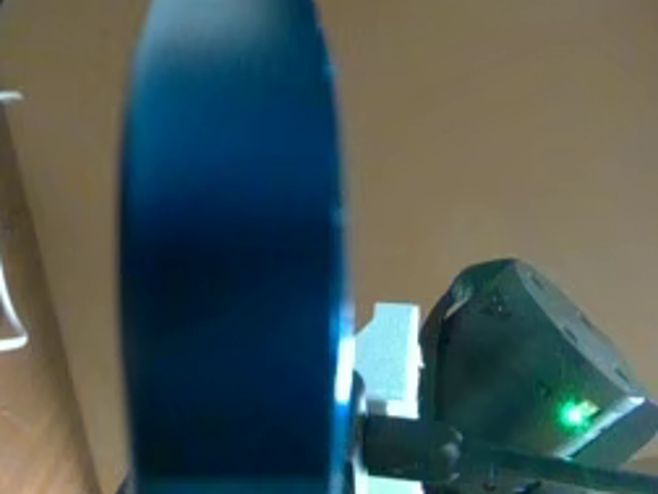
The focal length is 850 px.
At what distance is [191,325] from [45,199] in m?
0.943

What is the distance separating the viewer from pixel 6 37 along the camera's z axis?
913 mm

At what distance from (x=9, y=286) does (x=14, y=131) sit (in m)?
0.201

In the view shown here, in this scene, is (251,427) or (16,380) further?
(16,380)

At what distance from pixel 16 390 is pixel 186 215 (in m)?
0.807

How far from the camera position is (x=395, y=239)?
3.150 ft

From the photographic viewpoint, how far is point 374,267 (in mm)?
964

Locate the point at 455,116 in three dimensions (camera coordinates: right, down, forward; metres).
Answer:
(0.137, -0.145, 0.946)

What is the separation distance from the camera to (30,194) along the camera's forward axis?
94.0 cm

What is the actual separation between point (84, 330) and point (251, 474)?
955 mm

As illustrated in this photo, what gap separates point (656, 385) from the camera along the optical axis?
0.989 m

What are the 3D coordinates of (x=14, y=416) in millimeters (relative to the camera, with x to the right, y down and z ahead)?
(-292, 157, 777)

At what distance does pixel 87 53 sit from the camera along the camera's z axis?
0.924m

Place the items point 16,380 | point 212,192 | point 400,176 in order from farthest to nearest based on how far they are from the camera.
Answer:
1. point 400,176
2. point 16,380
3. point 212,192

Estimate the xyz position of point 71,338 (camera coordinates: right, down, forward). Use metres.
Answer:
(-0.299, 0.105, 0.971)

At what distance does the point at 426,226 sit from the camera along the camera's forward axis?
960mm

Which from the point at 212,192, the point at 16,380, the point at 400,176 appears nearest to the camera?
the point at 212,192

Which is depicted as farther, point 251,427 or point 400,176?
point 400,176

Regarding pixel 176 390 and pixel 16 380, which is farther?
pixel 16 380

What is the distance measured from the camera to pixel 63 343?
0.971m

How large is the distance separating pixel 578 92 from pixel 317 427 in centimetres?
94.6

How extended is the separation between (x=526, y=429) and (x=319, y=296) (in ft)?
0.749

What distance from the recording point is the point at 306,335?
0.192 ft
